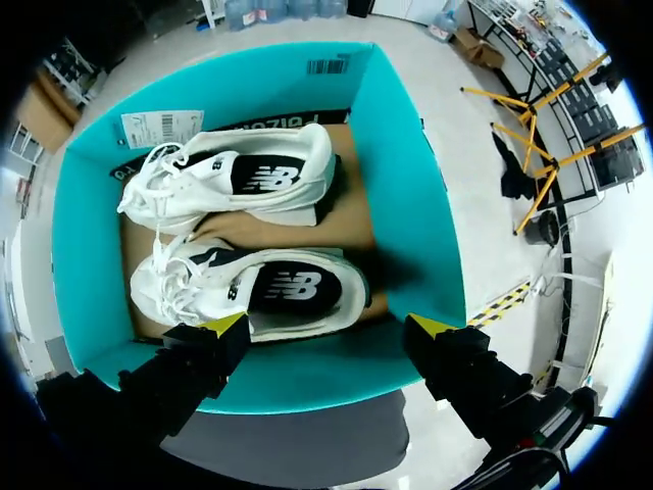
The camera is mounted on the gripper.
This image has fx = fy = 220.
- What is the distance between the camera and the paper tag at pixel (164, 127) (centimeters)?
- 17.8 cm
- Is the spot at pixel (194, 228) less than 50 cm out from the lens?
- yes
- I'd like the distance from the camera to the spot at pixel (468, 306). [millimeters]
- 1090 mm
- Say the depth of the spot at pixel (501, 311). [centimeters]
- 111.2 cm
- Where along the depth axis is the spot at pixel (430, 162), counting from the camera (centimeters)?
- 13.0 cm
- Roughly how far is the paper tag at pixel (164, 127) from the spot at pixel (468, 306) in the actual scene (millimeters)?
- 1516 mm
